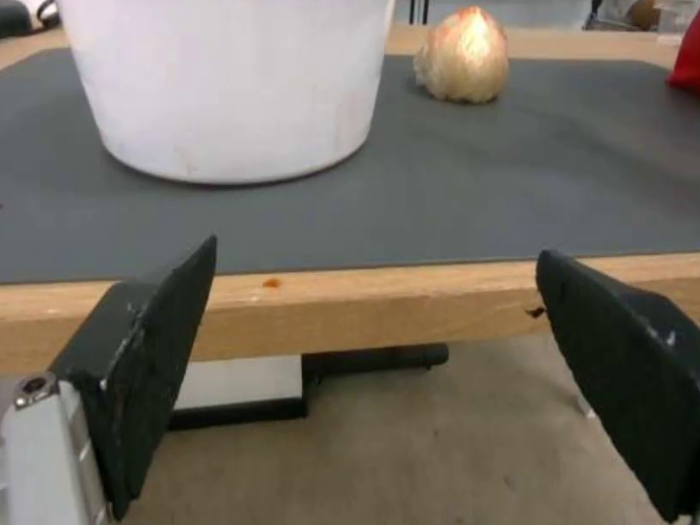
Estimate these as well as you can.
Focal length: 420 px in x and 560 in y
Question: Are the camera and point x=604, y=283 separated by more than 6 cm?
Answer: Yes

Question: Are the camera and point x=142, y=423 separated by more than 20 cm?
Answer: No

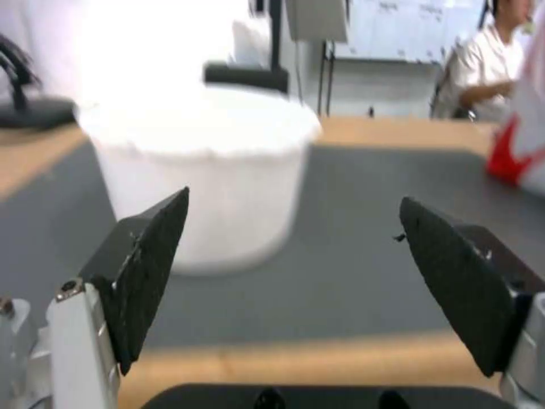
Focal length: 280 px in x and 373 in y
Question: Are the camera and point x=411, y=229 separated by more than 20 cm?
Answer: No

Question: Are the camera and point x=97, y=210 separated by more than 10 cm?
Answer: Yes

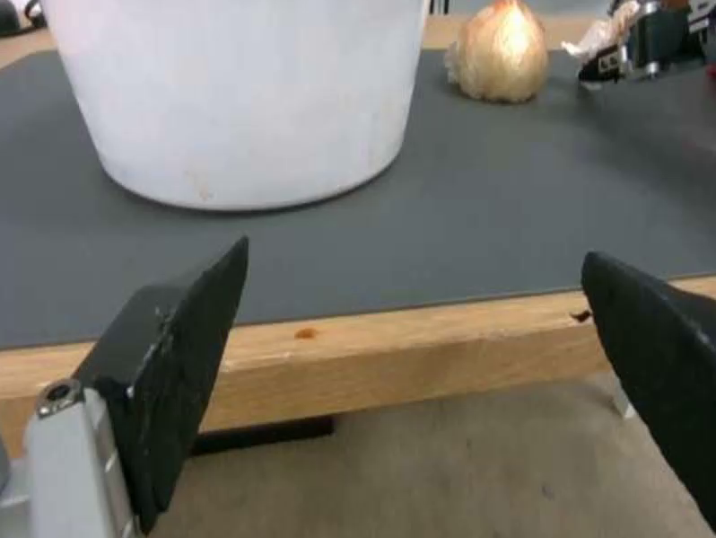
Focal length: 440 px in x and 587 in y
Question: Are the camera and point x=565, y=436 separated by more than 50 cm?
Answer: Yes

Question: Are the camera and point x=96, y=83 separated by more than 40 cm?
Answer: No

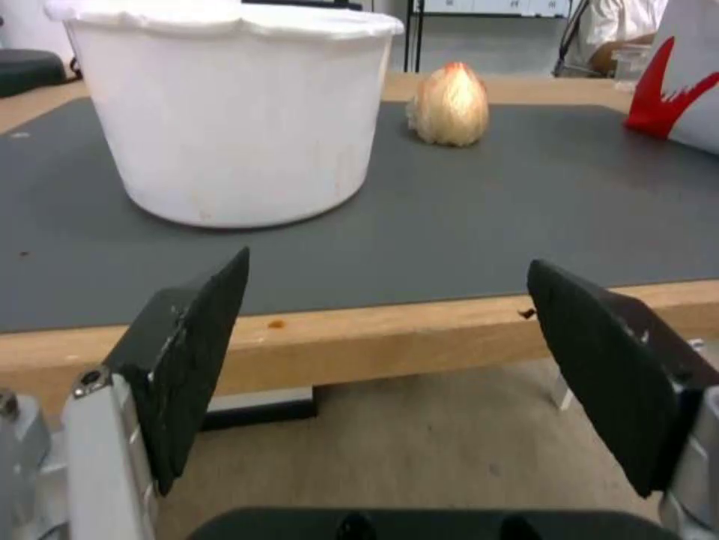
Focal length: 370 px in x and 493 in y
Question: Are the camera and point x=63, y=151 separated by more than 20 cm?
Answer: Yes

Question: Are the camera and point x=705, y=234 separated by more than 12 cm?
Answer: Yes

